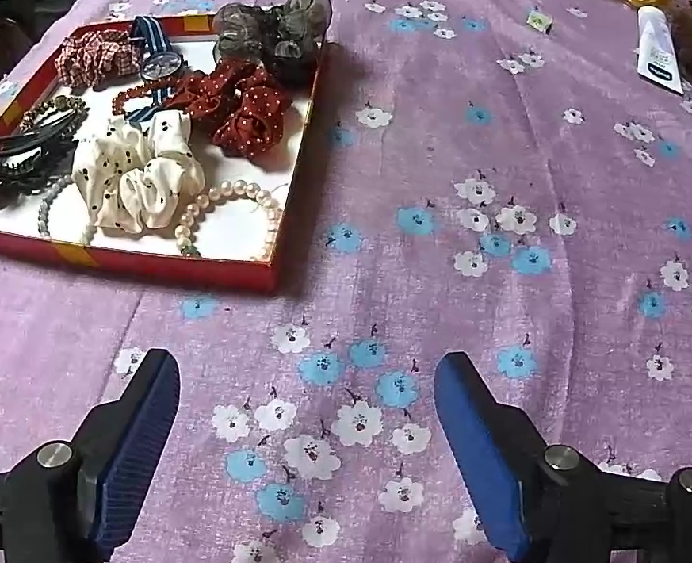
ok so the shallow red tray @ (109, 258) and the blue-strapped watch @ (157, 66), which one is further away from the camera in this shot The blue-strapped watch is more distant.
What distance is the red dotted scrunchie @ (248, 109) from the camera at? Roughly 0.315 m.
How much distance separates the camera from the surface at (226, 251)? 0.294 m.
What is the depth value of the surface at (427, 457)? Maybe 0.235 m.
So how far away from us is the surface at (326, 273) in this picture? The depth is 0.291 m.
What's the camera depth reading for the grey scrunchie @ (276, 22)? It's about 0.356 m away.
